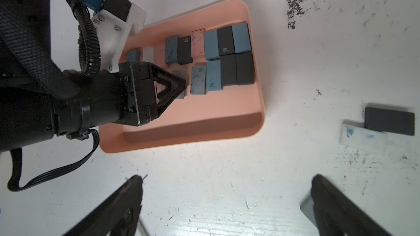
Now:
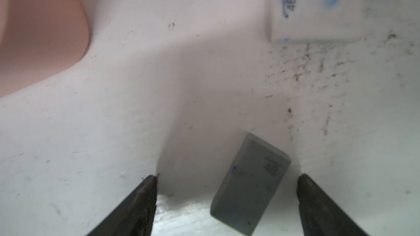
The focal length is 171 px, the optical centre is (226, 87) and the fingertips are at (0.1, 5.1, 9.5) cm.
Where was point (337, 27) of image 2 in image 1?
[372, 147]
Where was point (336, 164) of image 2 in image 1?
[367, 212]
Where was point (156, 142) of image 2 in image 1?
[279, 170]
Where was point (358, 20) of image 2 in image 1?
[383, 147]
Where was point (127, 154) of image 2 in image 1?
[265, 171]
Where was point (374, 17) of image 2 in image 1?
[394, 146]
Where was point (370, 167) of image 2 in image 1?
[387, 221]
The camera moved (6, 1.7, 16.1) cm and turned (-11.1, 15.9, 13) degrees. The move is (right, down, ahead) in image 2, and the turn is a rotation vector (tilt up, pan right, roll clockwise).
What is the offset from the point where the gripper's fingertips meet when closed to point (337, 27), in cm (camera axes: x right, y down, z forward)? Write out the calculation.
In image 1: (372, 147)
Lens distortion: small, but non-square pixels can throw off triangulation
Depth by eye ≈ 8.6 cm
Right of the camera ≈ 5.6 cm
Down from the camera ≈ -2.8 cm
Offset = (right, down, depth) - fingertips = (5.6, -2.8, 8.6) - (0.1, 5.1, 9.5) = (5.5, -7.9, -0.9) cm
If I closed now, would that point be between the fingertips? no
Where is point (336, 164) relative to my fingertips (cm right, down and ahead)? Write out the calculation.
In image 1: (367, 212)
Lens distortion: small, but non-square pixels can throw off triangulation
Depth by eye ≈ 9.7 cm
Right of the camera ≈ 6.3 cm
Down from the camera ≈ 4.1 cm
Offset = (right, down, depth) - fingertips = (6.3, 4.1, 9.7) - (0.1, 5.1, 9.5) = (6.2, -1.0, 0.2) cm
If I closed now, would that point be between the fingertips? no
